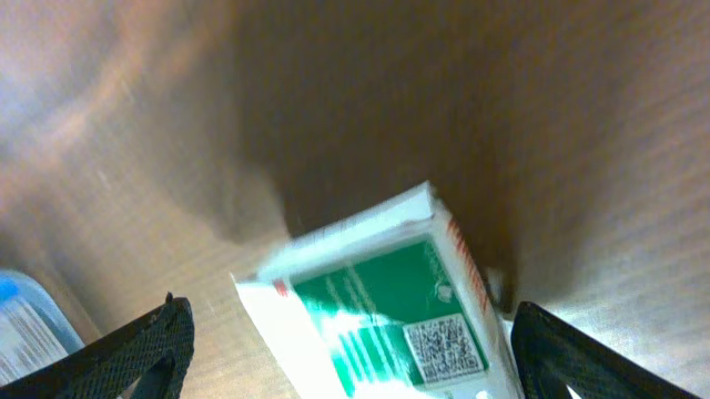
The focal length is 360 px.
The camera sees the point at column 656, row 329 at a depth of 0.092 m.
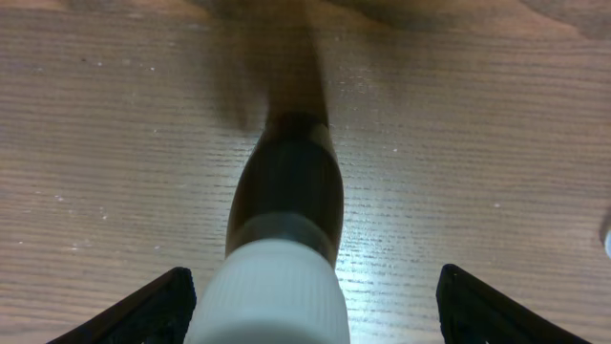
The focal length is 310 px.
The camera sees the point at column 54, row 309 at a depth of 0.195 m.
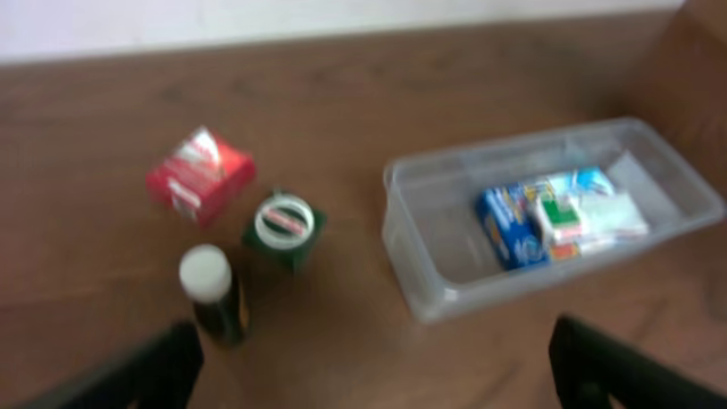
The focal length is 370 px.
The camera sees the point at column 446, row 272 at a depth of 0.386 m.
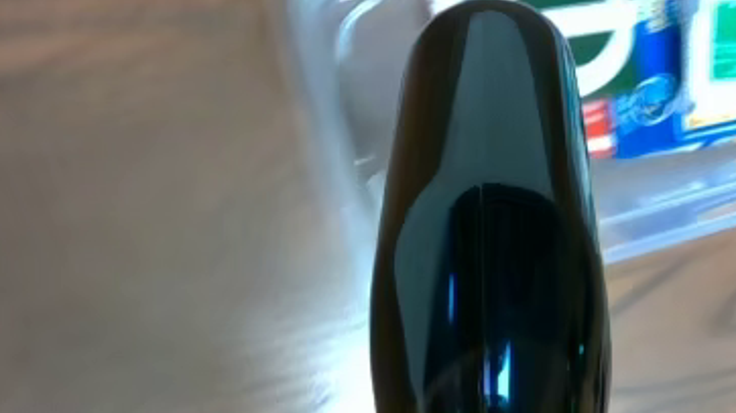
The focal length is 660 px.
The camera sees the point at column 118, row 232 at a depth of 0.321 m.
